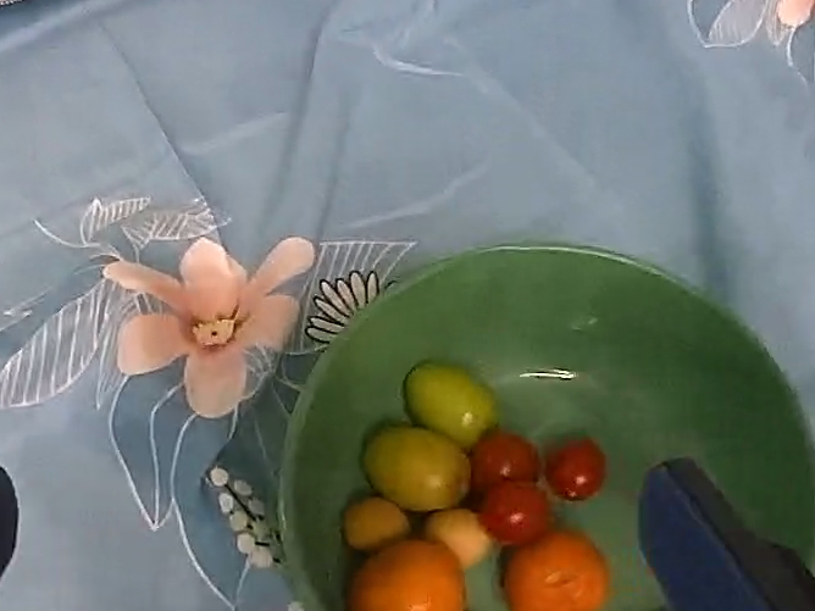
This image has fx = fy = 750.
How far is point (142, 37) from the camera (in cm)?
48.4
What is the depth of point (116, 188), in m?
0.407
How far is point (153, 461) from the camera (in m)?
0.306
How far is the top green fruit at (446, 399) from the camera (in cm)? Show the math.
Real size ≈ 4.4 cm
Opposite edges: (405, 378), (495, 425)
Apparent size = √((495 − 405)² + (425 − 378)²) = 102 px
Distance from the camera = focal length × real size / apparent size = 750 × 4.4 / 102 = 32.4 cm
